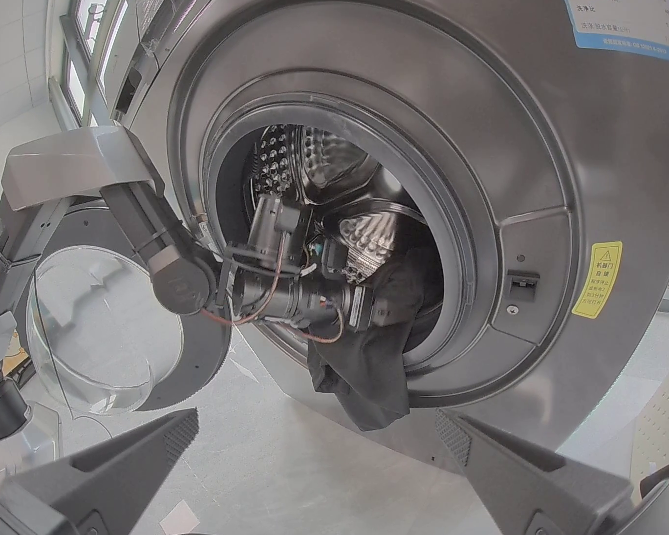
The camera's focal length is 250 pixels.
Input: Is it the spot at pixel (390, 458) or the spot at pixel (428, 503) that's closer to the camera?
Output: the spot at pixel (428, 503)
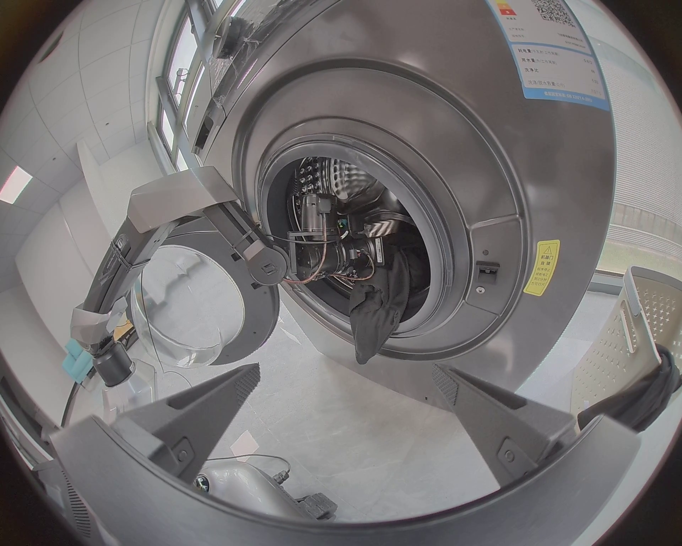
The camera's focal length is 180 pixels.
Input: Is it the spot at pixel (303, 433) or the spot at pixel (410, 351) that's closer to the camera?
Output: the spot at pixel (410, 351)
